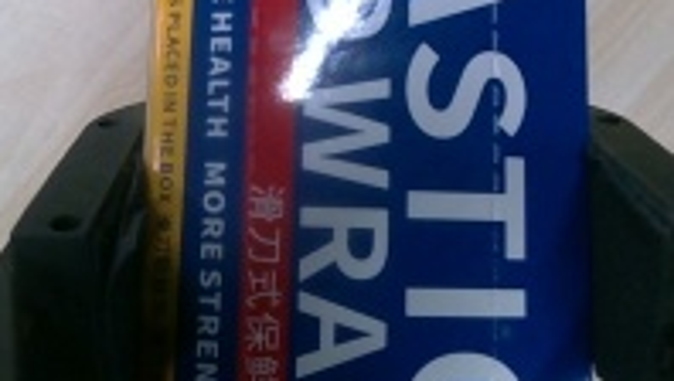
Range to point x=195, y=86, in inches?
3.4
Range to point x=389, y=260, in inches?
3.5
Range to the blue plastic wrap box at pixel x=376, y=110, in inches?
3.6
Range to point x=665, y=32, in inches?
9.4
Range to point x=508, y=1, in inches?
3.7
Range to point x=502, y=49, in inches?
3.7
